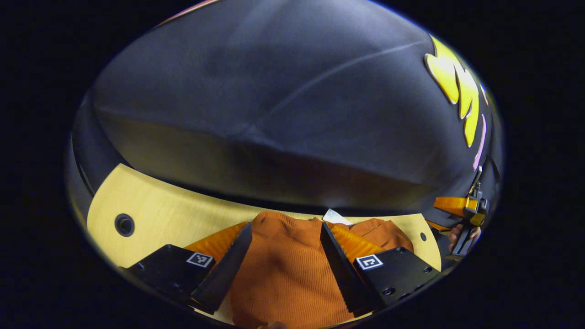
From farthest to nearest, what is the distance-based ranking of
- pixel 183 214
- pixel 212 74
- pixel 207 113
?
pixel 183 214
pixel 207 113
pixel 212 74

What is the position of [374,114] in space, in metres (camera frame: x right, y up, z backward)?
(0.087, 0.063, -0.125)

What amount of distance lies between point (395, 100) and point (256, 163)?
0.182m

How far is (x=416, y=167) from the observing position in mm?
205

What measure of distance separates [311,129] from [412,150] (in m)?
0.171

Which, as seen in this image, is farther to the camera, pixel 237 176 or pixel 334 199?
pixel 334 199

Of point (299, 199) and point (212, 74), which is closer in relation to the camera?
point (212, 74)

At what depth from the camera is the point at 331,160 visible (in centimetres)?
17.0

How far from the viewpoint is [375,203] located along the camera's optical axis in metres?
0.283

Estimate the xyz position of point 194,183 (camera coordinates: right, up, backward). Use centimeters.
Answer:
(-16.4, -3.0, -20.7)

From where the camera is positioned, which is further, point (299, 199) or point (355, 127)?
point (299, 199)

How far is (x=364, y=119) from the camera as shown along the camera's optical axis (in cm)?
12.9

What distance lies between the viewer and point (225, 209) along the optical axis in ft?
0.813

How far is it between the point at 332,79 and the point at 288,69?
3.8cm

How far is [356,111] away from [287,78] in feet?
0.243

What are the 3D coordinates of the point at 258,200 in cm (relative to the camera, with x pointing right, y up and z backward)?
(-5.7, -6.4, -24.2)

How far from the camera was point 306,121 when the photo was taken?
13.0cm

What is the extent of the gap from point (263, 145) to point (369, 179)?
17.3 cm

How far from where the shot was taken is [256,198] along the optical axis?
237 mm

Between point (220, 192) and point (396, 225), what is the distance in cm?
49.8

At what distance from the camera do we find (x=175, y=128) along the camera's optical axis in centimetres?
11.4

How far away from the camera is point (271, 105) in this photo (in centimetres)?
11.5

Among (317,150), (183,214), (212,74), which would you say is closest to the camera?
(212,74)
